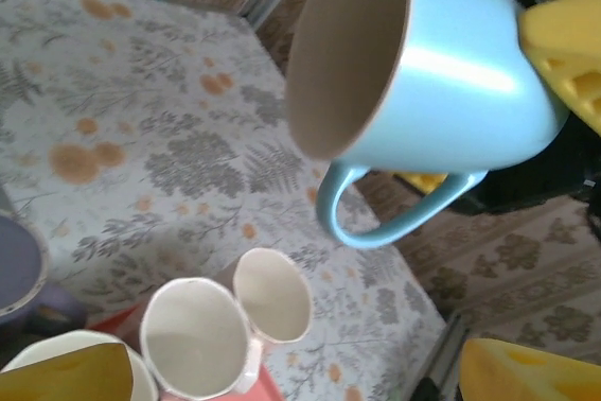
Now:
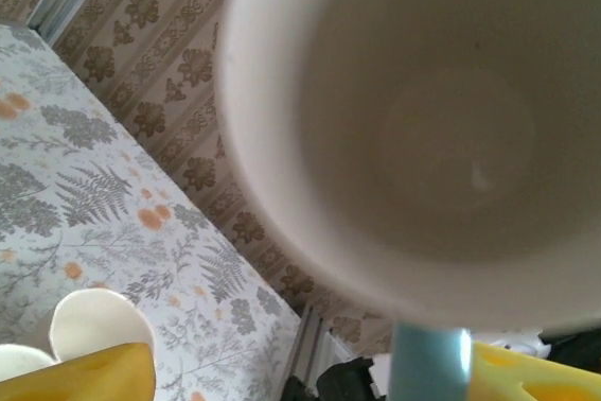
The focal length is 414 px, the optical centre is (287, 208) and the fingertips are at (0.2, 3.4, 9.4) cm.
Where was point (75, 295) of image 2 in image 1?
[256, 251]
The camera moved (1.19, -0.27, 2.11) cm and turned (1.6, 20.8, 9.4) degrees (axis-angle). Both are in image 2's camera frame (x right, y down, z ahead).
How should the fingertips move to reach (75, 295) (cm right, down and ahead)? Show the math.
Same point in image 1: (256, 251)
Lens distortion: small, but the shift is too small to rely on once the turn is undone
Depth by eye: about 29.9 cm
Right of the camera: about -15.5 cm
Down from the camera: about 6.3 cm
From the fingertips = (right, down, depth) - fingertips = (-15.5, 6.3, 29.9) - (0.2, 3.4, 9.4) = (-15.7, 2.9, 20.5) cm
Would the fingertips close on that exact spot? no
